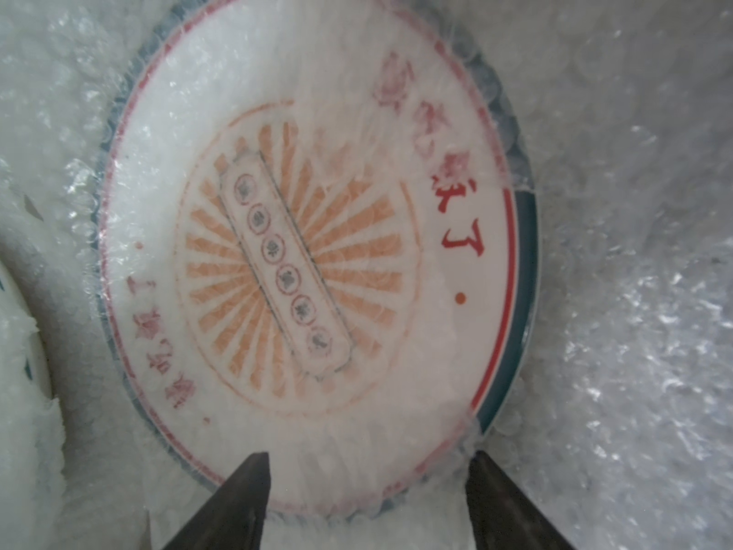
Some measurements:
Operator: How far away does the sunburst plate at (292, 266) sit from the point where this was shot? Tell me briefly.
Robot: It's 117 mm away.
Operator: So how far away from us is the surface at (423, 66) in this picture? Tell me briefly.
Robot: 92 mm from the camera.
Operator: Please tell me the depth of the bubble wrap at (654, 333) as seen from the camera. Tell me briefly.
Robot: About 77 mm from the camera.
Operator: Along the viewing direction, how far away is the surface at (253, 326)? Tell me briefly.
Robot: Around 127 mm.
Operator: Taking depth into account, what's the distance between the sunburst plate at (292, 266) and the bubble wrap at (654, 333)? Tell me briefly.
Robot: It comes to 111 mm.
Operator: Under 40 mm from the camera, the surface at (538, 343)? Write 1 for yes and 0 for no.
Robot: 0
